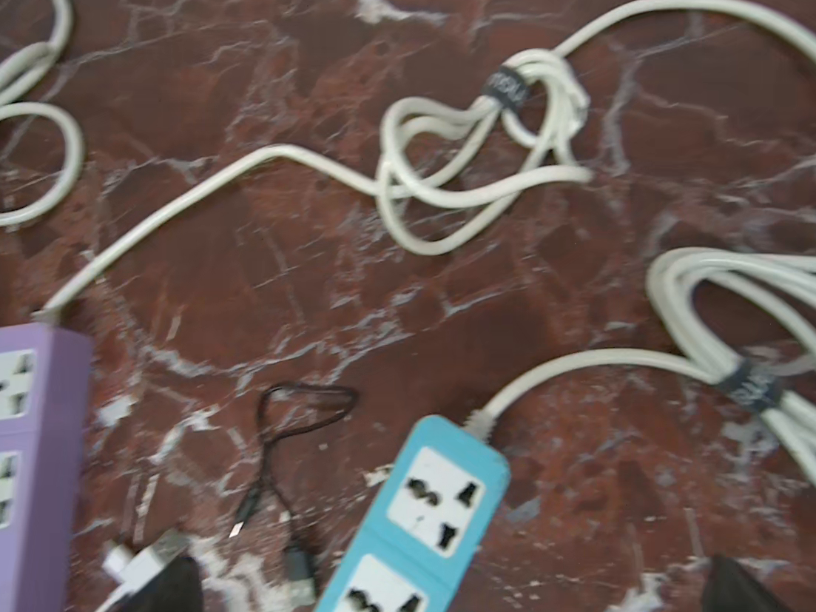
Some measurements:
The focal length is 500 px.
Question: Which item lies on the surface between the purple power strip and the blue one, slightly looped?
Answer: A thin black cable.

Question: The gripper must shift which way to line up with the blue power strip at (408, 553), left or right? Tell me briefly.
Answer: Going by the photo, left.

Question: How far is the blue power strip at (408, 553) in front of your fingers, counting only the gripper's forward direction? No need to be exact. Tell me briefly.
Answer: 9 cm more.

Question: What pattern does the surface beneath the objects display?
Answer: The surface has a reddish-brown marbled pattern with pale, irregular veins.

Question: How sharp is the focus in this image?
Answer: Somewhat soft and slightly blurry.

